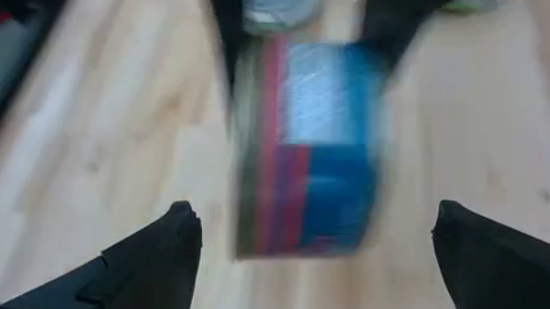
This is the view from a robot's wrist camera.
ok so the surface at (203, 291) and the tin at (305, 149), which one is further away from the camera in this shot the surface at (203, 291)
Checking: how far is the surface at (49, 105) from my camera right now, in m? approximately 0.458m
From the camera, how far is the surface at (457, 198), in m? approximately 0.293m
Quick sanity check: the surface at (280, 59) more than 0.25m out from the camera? no
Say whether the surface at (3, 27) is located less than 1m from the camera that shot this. no
